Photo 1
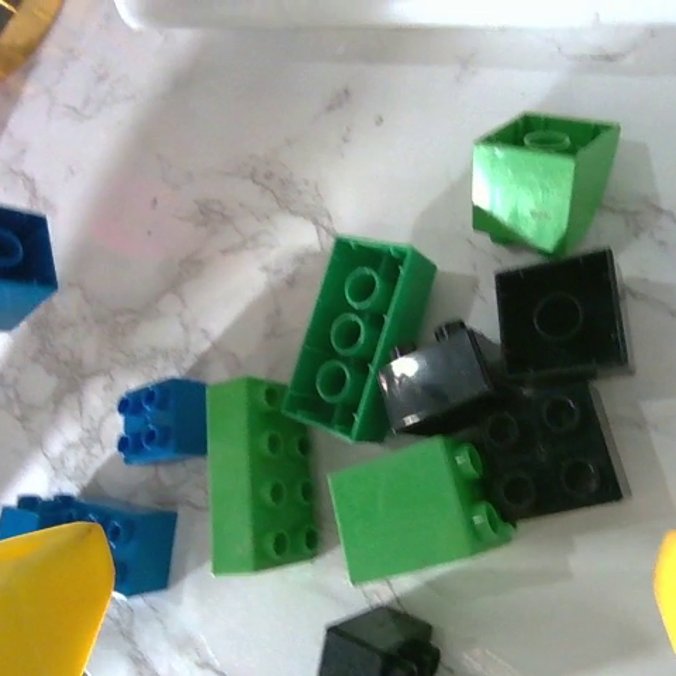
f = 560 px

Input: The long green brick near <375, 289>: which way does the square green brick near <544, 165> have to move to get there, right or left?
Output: left
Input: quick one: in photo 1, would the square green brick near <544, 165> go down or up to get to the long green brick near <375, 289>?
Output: down
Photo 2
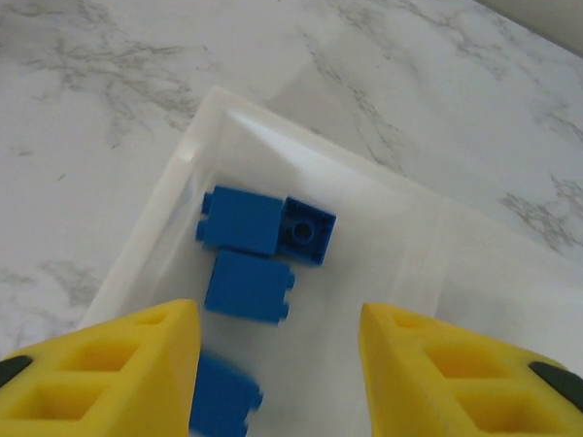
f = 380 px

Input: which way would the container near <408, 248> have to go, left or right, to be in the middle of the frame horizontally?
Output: left
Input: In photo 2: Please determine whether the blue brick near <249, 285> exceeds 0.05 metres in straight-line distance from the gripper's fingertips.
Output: Yes
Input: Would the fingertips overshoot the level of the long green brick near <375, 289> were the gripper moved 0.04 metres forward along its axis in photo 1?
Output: No
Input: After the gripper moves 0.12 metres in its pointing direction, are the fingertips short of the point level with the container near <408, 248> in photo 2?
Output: No
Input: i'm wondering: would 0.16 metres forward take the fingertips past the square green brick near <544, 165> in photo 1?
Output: Yes
